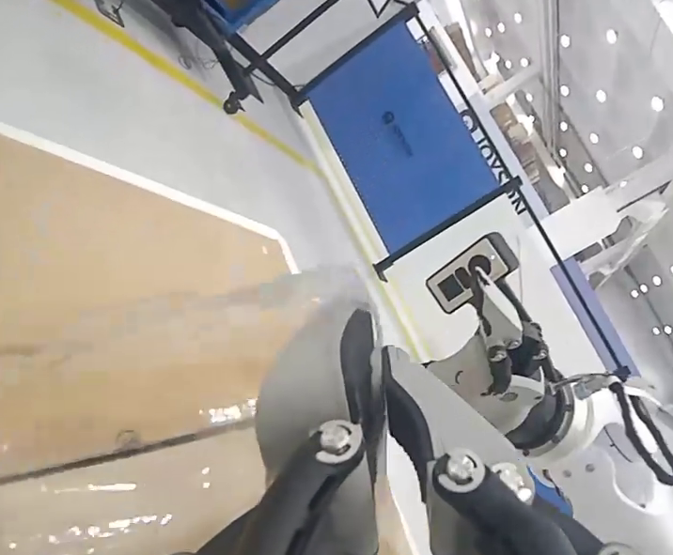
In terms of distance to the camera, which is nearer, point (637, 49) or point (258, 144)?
point (258, 144)

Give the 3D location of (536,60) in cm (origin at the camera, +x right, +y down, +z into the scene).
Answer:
(248.9, -273.6, 567.3)

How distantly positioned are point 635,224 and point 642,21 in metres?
2.432

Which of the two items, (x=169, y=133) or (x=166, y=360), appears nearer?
(x=166, y=360)

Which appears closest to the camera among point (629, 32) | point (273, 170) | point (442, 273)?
point (442, 273)

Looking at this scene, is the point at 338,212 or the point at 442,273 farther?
the point at 338,212

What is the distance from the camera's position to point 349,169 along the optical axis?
3.468m

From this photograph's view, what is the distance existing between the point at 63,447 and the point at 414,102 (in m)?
3.466

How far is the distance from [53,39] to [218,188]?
70.3 cm

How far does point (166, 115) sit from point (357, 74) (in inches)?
74.85

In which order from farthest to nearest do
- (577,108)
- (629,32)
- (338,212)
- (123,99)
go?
1. (577,108)
2. (629,32)
3. (338,212)
4. (123,99)

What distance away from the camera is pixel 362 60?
139.05 inches

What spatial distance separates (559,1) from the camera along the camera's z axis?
204.12 inches

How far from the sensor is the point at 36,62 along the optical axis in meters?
1.550

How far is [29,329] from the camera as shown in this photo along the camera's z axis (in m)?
0.142

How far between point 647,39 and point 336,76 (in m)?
3.486

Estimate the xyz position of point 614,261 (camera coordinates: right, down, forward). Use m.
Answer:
(3.928, -0.282, 5.945)

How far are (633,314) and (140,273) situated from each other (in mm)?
7389

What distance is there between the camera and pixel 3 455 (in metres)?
0.116

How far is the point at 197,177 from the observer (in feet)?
6.499

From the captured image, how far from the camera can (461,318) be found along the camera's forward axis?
2913 millimetres

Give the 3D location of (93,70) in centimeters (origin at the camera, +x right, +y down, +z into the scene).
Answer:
(-83.3, -70.8, 177.8)

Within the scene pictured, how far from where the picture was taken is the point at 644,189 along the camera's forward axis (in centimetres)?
524.7
